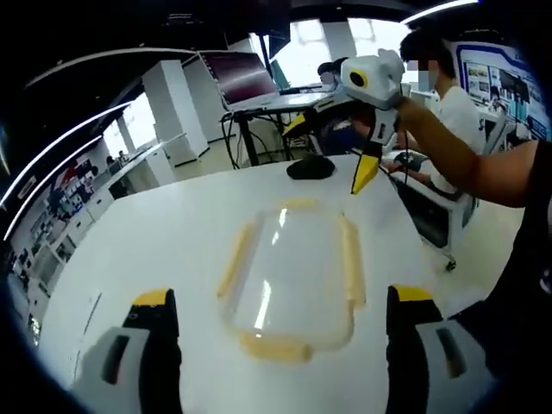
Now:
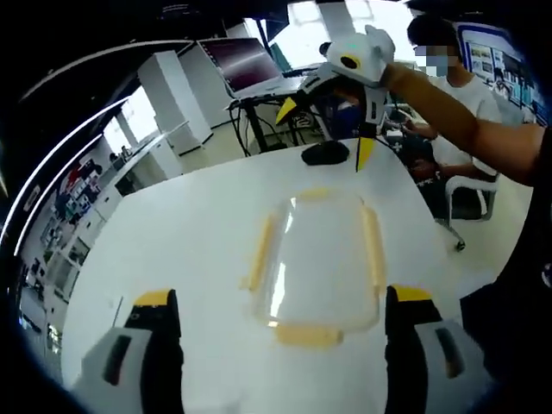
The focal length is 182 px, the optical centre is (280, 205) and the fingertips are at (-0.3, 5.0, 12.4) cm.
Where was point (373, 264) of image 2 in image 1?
[350, 277]
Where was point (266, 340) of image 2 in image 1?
[237, 351]
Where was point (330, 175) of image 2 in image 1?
[314, 190]
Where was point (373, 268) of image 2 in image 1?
[348, 282]
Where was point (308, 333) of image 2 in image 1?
[277, 347]
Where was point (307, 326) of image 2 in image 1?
[278, 339]
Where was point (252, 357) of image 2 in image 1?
[221, 367]
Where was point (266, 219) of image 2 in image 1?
[242, 228]
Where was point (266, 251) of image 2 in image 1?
[240, 260]
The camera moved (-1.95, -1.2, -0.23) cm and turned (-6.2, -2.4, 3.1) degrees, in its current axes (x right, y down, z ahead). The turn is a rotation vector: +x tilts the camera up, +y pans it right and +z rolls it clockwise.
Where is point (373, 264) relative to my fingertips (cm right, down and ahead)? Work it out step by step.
Match in image 1: (350, 277)
Lens distortion: too large to triangulate
Depth by eye ~ 17.1 cm
Right of the camera ~ 10.1 cm
Down from the camera ~ 6.3 cm
From the fingertips = (right, down, depth) - fingertips = (10.1, 6.3, 17.1) - (-0.3, 5.0, 12.4) = (10.4, 1.3, 4.7) cm
Is that point where the fingertips would close? no
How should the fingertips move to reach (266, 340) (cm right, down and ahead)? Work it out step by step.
Match in image 1: (237, 351)
Lens distortion: too large to triangulate
Depth by eye ~ 15.9 cm
Right of the camera ~ -1.6 cm
Down from the camera ~ 14.7 cm
From the fingertips = (right, down, depth) - fingertips = (-1.6, 14.7, 15.9) - (-0.3, 5.0, 12.4) = (-1.3, 9.7, 3.5) cm
Is that point where the fingertips would close? no
